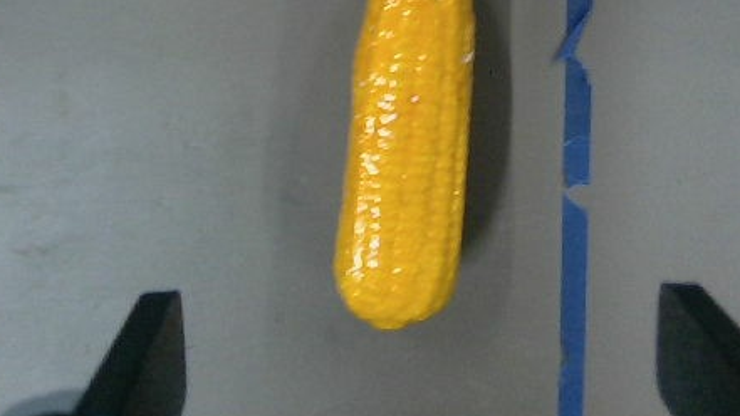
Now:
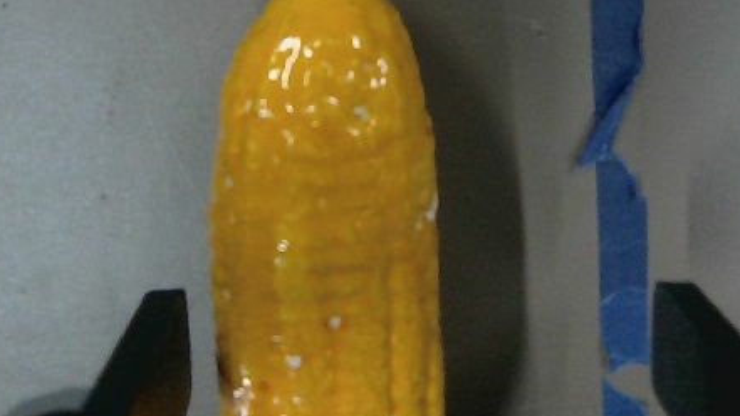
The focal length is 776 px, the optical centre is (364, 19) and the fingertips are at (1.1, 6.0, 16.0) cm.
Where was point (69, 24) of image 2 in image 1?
out of view
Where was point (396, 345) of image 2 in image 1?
[443, 118]
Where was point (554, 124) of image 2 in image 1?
[540, 37]
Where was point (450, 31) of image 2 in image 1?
out of view
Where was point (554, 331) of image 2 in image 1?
[531, 162]
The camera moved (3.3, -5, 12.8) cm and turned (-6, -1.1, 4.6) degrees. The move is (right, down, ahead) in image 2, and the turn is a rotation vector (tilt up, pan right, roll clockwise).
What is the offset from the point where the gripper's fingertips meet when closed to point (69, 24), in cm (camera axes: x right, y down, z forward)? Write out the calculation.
Match in image 1: out of view, so can't triangulate
Depth ≈ 15.4 cm
Right of the camera = (x - centre x) * depth / focal length = (69 - 364) * 15.4 / 776 = -5.9 cm
Down from the camera = (y - centre y) * depth / focal length = (24 - 19) * 15.4 / 776 = 0.1 cm
Offset = (right, down, depth) - fingertips = (-5.9, 0.1, 15.4) - (1.1, 6.0, 16.0) = (-7.0, -5.9, -0.6) cm
Between the fingers? no
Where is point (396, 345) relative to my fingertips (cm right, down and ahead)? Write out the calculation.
Match in image 1: (443, 118)
Lens distortion: small
Without the rotation = (443, 118) rotated by (6, 1.1, -4.6) degrees = (462, 29)
Shift in y = 29 - 345 = -316 px
Pixels from centre = 29 - 19 = 10 px
Depth = (focal length * move down - pixels from centre * move ahead) / shift = (776 * (-5) - 10 * 12.8) / (-316) = (-3880 - 128) / (-316) = -4008 / (-316) = 12.7 cm
Right of the camera = (x - centre x) * depth / focal length = (396 - 364) * 12.7 / 776 = 0.5 cm
Down from the camera = (y - centre y) * depth / focal length = (345 - 19) * 12.7 / 776 = 5.3 cm
Offset = (right, down, depth) - fingertips = (0.5, 5.3, 12.7) - (1.1, 6.0, 16.0) = (-0.6, -0.7, -3.3) cm
Between the fingers? maybe
